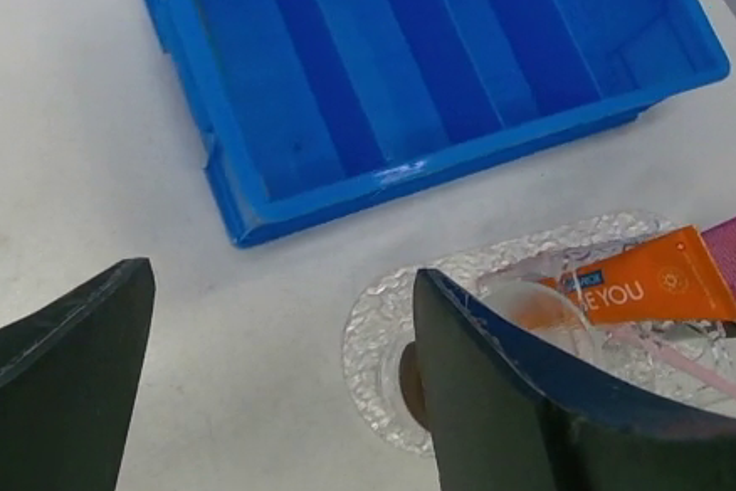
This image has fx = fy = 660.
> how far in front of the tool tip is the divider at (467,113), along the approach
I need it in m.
0.236 m along the approach axis.
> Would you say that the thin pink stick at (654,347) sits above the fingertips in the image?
Nope.
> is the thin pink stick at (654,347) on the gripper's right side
yep
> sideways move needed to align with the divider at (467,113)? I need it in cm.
About 10.8 cm right.
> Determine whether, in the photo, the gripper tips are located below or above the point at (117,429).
In the photo, the gripper tips are above the point at (117,429).
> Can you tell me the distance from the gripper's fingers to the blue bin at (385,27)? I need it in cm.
35.3 cm from the fingertips.
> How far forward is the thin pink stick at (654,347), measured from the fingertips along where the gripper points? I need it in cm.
Approx. 8.8 cm.
